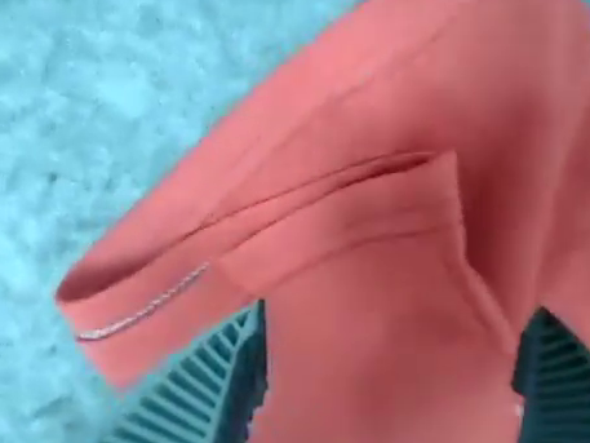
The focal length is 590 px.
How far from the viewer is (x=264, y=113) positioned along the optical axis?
17.0 centimetres

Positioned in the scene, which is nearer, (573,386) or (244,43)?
(573,386)

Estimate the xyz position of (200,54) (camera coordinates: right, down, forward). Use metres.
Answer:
(-0.026, -0.047, 0.166)

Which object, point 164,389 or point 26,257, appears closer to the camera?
point 164,389

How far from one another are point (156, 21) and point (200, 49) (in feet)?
0.045

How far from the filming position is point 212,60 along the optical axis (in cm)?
16.6

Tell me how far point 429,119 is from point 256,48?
0.055m

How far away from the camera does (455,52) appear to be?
17.3 cm

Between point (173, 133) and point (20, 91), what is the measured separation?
42mm

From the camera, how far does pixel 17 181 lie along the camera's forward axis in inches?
6.72

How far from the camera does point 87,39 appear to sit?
0.161 m

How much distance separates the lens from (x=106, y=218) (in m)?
0.176

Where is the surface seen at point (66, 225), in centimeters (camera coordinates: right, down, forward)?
(-6.8, 0.1, 17.6)

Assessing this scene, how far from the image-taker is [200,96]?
0.169 m

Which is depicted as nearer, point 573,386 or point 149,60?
point 573,386

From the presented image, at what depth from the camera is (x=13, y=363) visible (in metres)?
0.190

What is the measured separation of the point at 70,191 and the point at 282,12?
0.262 ft

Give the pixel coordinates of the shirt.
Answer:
(416, 267)
